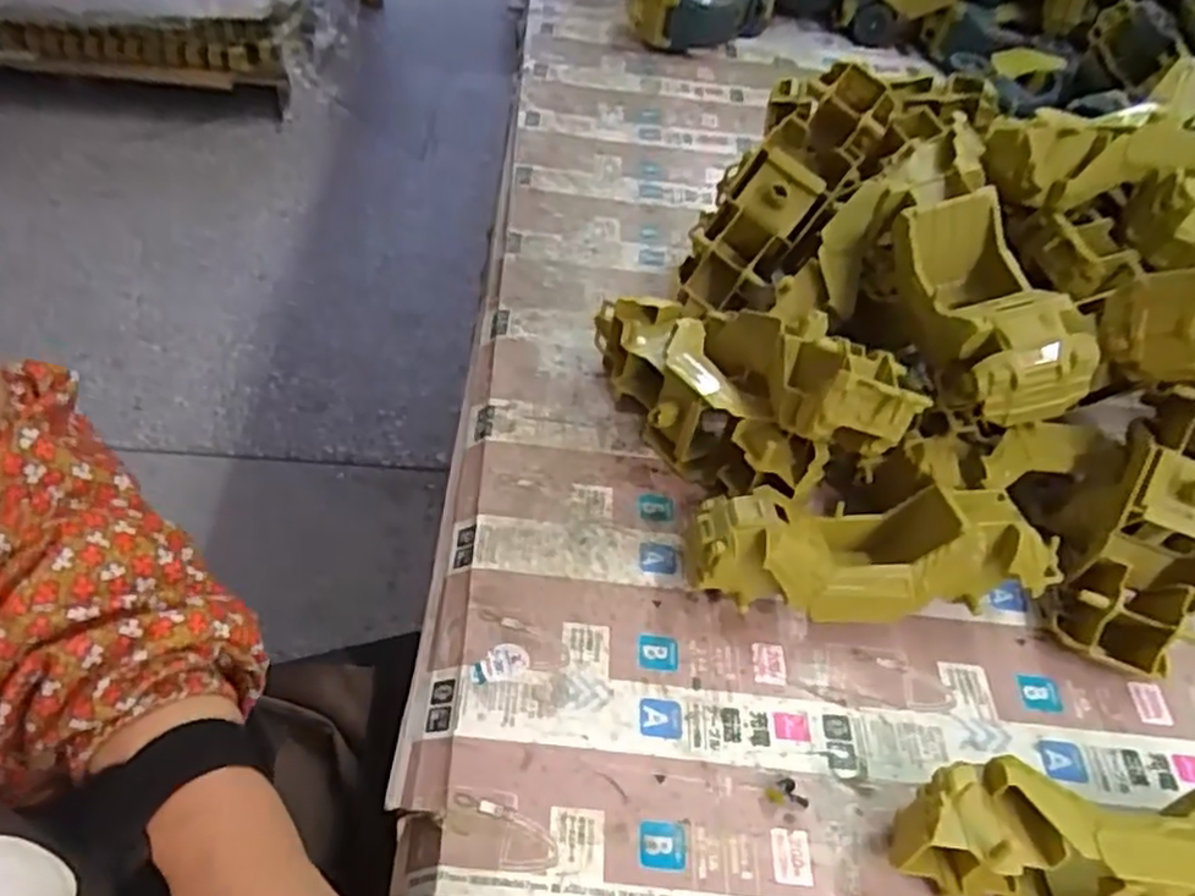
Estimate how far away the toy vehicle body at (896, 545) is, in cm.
40.4
